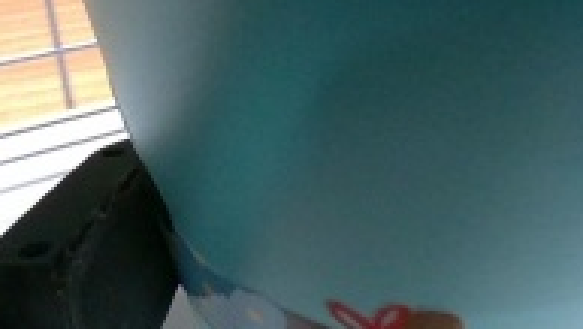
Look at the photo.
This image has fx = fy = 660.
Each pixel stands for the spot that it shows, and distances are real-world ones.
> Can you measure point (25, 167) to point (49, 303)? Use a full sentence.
The vector from point (25, 167) to point (49, 303) has a length of 0.112 metres.
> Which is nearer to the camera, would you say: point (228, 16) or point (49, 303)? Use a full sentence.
The nearer to the camera, of point (228, 16) and point (49, 303), is point (228, 16).
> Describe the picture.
A smooth teal surface with a colourful printed design near its bottom edge fills most of the view, with a black part at the lower left and a wood-toned and white striped background behind it.
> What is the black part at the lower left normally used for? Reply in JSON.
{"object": "black gripper part", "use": "grasping and holding things"}
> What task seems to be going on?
The gripper seems to be holding or reaching for something, though the exact task isn't clear.
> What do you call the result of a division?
The quotient
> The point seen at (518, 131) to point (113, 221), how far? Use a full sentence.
The real-world distance between the point seen at (518, 131) and point (113, 221) is approximately 0.056 metres.
